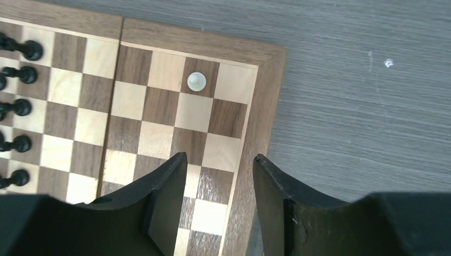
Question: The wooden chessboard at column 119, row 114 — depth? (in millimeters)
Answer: 205 millimeters

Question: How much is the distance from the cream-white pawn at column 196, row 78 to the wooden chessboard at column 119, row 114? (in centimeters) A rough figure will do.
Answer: 8 centimeters

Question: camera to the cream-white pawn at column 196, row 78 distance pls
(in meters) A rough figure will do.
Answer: 0.19 meters

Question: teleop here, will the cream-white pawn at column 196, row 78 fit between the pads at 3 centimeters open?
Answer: Yep

